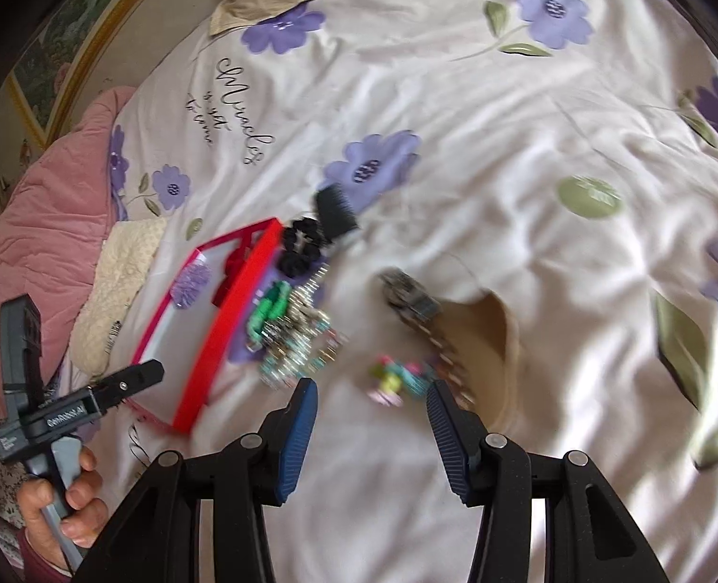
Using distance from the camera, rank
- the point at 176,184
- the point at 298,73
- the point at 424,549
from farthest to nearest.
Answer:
the point at 176,184 > the point at 298,73 > the point at 424,549

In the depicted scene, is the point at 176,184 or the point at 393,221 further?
the point at 176,184

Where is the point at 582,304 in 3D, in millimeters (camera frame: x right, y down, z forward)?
(142, 6, 146)

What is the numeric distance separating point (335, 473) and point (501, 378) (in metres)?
0.107

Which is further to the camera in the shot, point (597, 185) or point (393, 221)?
point (393, 221)

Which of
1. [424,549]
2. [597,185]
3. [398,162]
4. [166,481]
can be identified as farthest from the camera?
[398,162]

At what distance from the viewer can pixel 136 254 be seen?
1.879 ft

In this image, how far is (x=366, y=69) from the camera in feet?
1.313

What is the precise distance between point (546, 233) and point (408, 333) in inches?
5.52

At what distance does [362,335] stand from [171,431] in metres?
0.219

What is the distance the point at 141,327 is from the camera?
435 millimetres

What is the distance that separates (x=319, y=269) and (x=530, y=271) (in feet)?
0.690

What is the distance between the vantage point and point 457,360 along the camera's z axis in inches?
5.88

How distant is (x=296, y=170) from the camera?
45.7cm

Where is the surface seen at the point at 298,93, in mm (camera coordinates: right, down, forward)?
(-112, -361, 433)

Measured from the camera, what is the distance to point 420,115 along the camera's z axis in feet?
1.258

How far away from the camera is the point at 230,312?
0.962 ft

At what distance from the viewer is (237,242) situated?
16.54 inches

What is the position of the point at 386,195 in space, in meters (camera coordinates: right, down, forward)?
(0.033, -0.121, 0.350)

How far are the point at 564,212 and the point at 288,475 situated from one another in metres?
0.259

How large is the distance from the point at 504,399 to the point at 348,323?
0.147 metres

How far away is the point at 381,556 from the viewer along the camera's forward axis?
0.330ft
